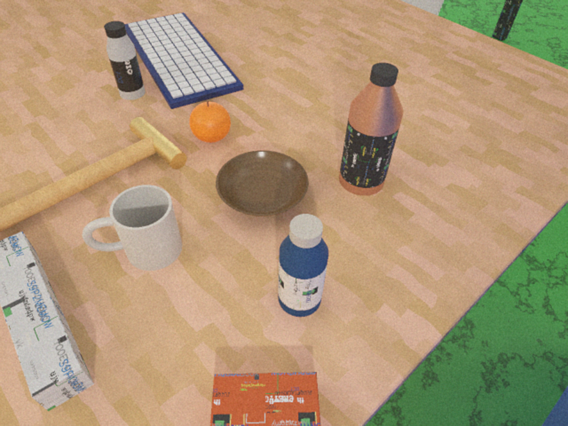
the box located at (39, 327) depth estimate (inches)	17
depth of the surface at (489, 399) (inches)	41
the mug located at (145, 240) vs the bottle located at (123, 61) farther	bottle
nearest to cam (the surface at (379, 191)|the surface at (159, 261))	surface at (159, 261)
the surface at (240, 127) depth beyond the surface at (374, 400) (inches)	11
the surface at (280, 303) depth from viewpoint (inches)	19
distance from the box located at (39, 327) to the bottle located at (123, 61) (inches)	17
the surface at (334, 160) camera range (inches)	25
